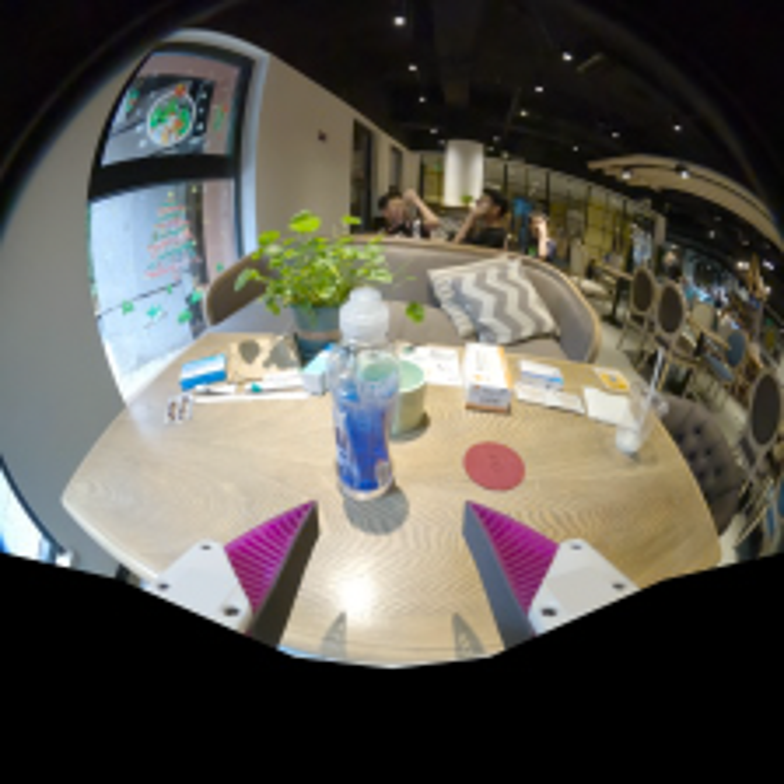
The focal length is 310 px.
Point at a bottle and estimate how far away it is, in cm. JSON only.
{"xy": [362, 372], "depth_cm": 26.0}
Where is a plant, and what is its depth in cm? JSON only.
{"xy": [313, 271], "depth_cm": 54.3}
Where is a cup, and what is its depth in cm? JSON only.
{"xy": [411, 411], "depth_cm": 43.6}
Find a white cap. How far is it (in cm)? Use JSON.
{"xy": [365, 316], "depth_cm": 23.8}
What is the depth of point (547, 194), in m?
4.55
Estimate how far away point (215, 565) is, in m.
0.08
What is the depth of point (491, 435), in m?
0.46
